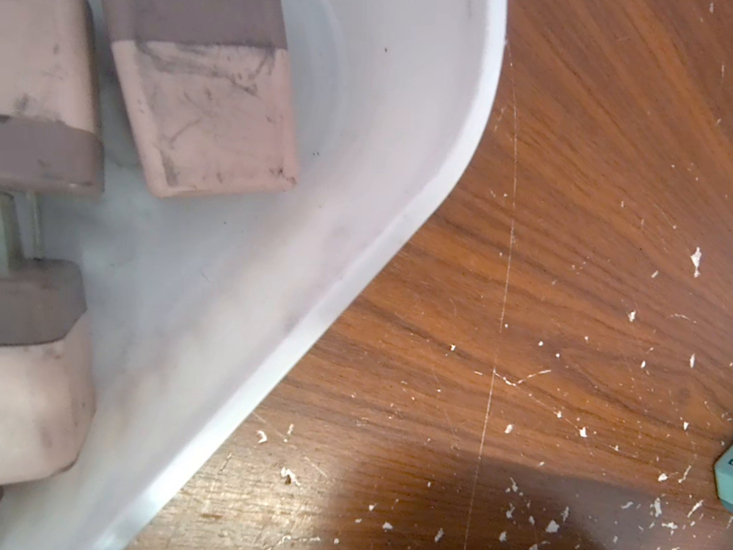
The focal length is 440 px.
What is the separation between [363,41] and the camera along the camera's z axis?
0.15 metres

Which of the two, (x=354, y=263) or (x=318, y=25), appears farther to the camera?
(x=318, y=25)

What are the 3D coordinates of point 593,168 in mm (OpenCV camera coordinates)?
(106, -45, 208)

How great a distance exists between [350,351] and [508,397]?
0.294 ft

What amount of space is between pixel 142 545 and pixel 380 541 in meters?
0.10

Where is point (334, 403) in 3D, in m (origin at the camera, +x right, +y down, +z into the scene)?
(-0.012, 0.050, 0.177)

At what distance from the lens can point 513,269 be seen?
20.1cm

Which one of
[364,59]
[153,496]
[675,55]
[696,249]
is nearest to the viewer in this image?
[153,496]

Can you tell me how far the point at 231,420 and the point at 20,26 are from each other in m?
0.09

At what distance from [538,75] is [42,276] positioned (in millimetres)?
183

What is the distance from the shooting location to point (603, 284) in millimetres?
224

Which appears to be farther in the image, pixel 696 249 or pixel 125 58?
pixel 696 249

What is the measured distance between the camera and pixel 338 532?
0.19m

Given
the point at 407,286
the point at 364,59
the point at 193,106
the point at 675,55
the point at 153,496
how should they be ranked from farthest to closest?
1. the point at 675,55
2. the point at 407,286
3. the point at 364,59
4. the point at 193,106
5. the point at 153,496

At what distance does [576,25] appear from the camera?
19.2cm

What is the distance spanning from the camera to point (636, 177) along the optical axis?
0.722ft

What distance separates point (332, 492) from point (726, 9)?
28.3 cm

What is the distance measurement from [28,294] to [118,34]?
58 mm

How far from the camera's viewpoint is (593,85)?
20.0 cm

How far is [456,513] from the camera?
211 millimetres

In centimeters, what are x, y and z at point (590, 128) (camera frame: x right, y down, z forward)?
(10.1, -6.0, 20.3)

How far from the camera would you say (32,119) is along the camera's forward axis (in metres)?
0.11

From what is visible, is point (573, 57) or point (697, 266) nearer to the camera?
point (573, 57)
